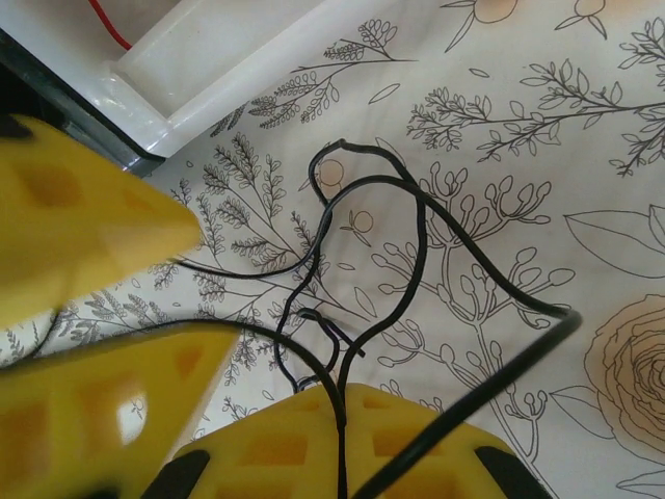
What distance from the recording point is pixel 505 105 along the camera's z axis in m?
0.108

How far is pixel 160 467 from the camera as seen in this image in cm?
6.5

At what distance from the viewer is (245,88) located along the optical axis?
113 millimetres

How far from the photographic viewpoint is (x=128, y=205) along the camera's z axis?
83 mm

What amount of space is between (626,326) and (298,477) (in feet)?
0.281

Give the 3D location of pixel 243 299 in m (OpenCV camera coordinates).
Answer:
(-0.035, 0.020, 0.156)

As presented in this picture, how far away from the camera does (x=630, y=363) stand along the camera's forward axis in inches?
3.79

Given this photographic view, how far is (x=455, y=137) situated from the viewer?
115 millimetres

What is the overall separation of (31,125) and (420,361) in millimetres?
113

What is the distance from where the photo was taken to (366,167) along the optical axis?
0.423 feet

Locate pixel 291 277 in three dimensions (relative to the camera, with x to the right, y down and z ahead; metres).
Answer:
(-0.016, 0.010, 0.145)

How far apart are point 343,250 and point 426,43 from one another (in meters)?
0.067

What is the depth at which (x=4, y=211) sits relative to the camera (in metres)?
0.068

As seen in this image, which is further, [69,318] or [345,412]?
[69,318]

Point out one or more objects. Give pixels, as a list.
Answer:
- black cable (416, 250)

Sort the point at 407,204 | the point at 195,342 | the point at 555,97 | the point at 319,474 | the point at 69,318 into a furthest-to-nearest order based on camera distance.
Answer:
the point at 69,318, the point at 407,204, the point at 555,97, the point at 195,342, the point at 319,474

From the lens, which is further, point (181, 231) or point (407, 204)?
point (407, 204)

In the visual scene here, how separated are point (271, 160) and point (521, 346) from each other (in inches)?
3.99
